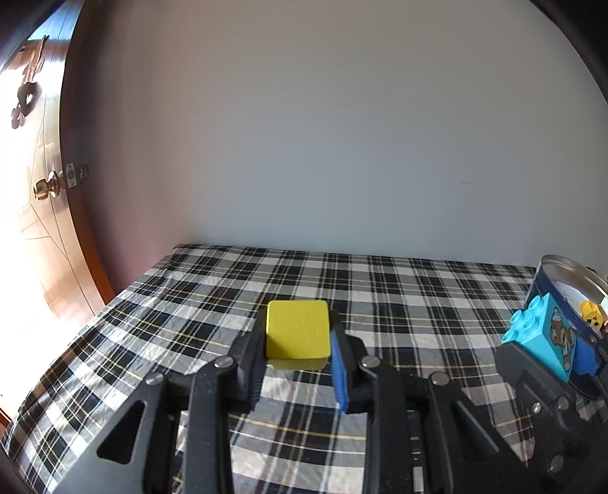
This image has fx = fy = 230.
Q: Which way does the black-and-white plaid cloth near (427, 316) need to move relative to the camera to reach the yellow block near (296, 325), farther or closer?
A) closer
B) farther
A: A)
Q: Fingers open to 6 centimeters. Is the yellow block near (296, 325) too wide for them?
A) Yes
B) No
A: B)
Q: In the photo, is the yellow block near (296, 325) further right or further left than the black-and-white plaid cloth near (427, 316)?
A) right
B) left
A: B)
